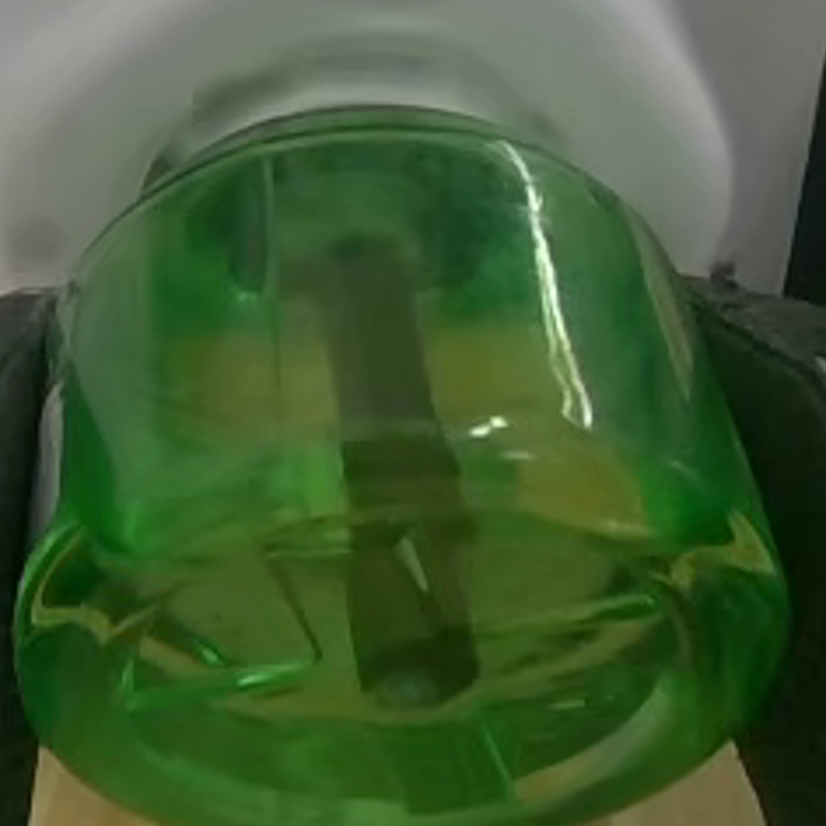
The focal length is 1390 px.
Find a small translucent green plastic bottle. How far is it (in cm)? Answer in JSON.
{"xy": [400, 575], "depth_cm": 6.9}
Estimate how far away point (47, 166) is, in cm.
9.4
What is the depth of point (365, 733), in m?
0.077
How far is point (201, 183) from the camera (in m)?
0.084
